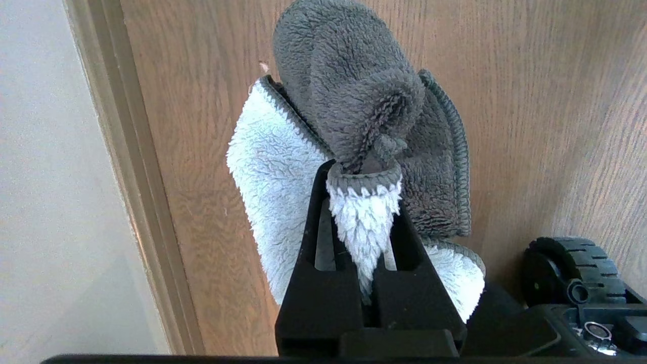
Figure out whether point (x=95, y=293) or point (x=49, y=290) is nearer the camera. Answer in a sentence.
Answer: Looking at point (x=49, y=290) and point (x=95, y=293), the camera sits closer to point (x=49, y=290).
How far into the scene is point (x=597, y=251), counting from the camera? Answer in a sentence.
Answer: Measured from the camera, point (x=597, y=251) is 43.4 cm away.
Say the depth of point (x=444, y=26). Answer in a sentence.
Answer: The depth of point (x=444, y=26) is 40.3 cm.
Point (x=60, y=73) and point (x=433, y=63): which of them is farther from the lens? Answer in a sentence.
Answer: Given point (x=60, y=73) and point (x=433, y=63), the farther one from the lens is point (x=433, y=63).
